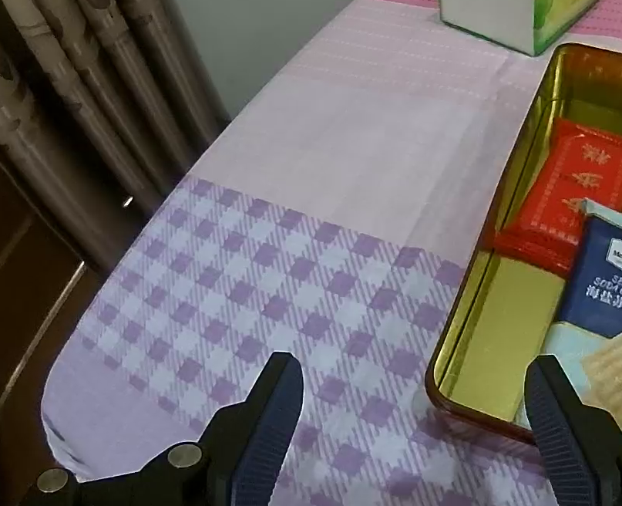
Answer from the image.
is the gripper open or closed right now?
Open

Is the red flat packet at column 572, row 196 out past 0.1 m from the camera? Format: JSON
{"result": true}

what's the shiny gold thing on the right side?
It's a metallic gold tray or tin with packets in it.

How much distance separates the camera from the point at column 197, row 172 (m)? Format: JSON
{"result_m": 0.334}

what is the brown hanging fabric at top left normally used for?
Covering a window

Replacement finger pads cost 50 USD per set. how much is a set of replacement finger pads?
50 USD

If I'm looking through this camera, how far away is the point at column 237, row 351 (m)? Format: JSON
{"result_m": 0.247}

